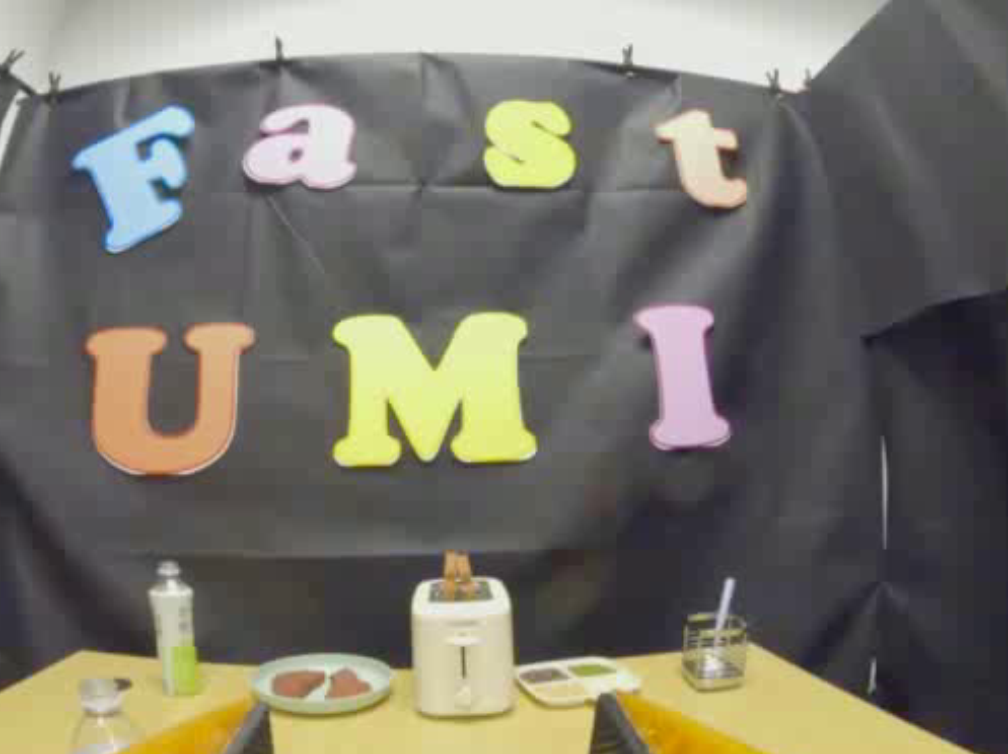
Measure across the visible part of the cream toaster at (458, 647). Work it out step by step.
Real size ≈ 12.1 cm
Edge pixels: (412, 647), (512, 647)
Size in the image = 512 - 412 = 100 px
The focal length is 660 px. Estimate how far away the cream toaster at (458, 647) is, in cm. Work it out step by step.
Distance from the camera = focal length * real size / size in the image = 660 * 12.1 / 100 = 79.9 cm
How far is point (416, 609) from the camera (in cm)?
78.6
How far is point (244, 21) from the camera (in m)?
1.176
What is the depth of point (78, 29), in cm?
116.8
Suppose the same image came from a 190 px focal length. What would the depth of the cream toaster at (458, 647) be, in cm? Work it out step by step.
Distance from the camera = focal length * real size / size in the image = 190 * 12.1 / 100 = 23.0 cm
